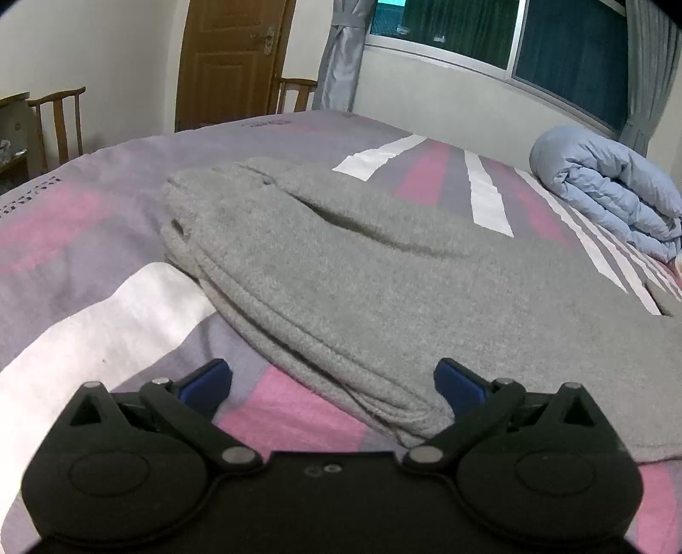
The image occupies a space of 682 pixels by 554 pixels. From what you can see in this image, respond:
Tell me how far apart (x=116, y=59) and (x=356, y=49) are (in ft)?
4.694

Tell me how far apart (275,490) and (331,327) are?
0.285ft

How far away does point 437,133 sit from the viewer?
145.4 centimetres

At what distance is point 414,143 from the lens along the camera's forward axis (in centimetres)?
79.6

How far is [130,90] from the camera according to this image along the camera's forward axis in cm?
138.8

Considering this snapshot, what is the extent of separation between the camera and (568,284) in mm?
240

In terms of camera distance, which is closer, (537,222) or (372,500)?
(372,500)

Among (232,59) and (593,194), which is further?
(232,59)

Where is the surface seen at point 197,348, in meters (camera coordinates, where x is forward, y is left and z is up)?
(0.135, 0.064, -0.027)

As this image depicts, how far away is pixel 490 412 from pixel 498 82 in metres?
1.774

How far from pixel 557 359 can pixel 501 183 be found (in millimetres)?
560

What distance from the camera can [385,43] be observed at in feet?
4.226

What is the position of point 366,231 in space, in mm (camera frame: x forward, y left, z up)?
(211, -21, 40)

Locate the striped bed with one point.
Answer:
[64,238]

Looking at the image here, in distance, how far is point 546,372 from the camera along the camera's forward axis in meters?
0.149

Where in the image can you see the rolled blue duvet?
[609, 187]

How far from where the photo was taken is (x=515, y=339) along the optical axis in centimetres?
16.8

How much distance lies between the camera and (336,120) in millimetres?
834

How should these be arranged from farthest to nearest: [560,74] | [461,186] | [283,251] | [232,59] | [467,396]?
[232,59] → [560,74] → [461,186] → [283,251] → [467,396]
